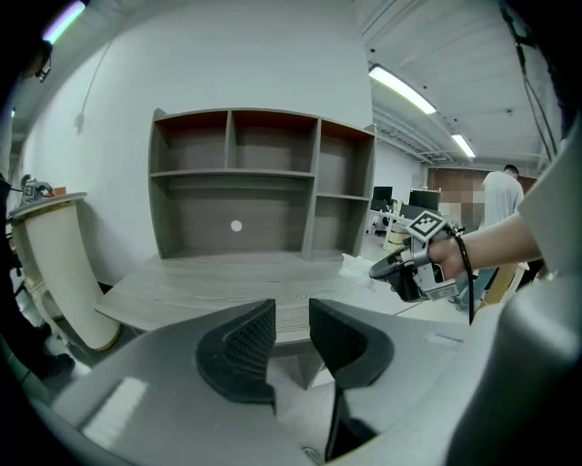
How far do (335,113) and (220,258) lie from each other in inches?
32.78

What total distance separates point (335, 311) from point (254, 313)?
0.163 feet

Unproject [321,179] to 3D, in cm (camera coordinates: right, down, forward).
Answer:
(14.4, -24.5, 59.5)

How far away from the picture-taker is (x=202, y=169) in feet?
1.258

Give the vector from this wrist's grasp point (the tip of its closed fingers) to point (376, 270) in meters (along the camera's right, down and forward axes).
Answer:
(0.184, 0.031, 0.161)

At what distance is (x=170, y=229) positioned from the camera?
1.635 ft

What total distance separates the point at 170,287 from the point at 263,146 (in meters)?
0.607

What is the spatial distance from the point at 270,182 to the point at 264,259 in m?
0.322

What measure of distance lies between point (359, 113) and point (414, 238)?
700 millimetres

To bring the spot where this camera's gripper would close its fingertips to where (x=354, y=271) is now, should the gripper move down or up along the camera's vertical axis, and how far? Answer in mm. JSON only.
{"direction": "down", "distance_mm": 46}

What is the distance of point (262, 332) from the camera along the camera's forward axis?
7.8cm

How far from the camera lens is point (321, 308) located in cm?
8.4

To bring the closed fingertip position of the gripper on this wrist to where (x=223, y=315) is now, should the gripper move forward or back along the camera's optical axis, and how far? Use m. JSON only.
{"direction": "back", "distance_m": 0.041}

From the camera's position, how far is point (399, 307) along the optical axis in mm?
299

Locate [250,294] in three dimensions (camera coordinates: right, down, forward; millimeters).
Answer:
(-109, 169, 351)

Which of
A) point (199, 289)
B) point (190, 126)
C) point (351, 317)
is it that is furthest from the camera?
point (190, 126)

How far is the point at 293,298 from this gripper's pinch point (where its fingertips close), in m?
0.270

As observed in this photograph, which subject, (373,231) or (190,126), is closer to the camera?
(190,126)

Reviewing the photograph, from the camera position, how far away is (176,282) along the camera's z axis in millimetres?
344

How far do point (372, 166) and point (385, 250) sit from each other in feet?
9.210

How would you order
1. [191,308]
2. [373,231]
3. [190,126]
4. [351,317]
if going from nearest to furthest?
[351,317]
[191,308]
[190,126]
[373,231]

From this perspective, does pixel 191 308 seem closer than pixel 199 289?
Yes

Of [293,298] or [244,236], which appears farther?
[244,236]

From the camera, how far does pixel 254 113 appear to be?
37.3 centimetres

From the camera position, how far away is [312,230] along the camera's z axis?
0.523 metres

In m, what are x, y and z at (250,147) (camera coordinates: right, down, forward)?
(-0.163, -0.352, 0.500)

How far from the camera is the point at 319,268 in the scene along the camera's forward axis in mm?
506
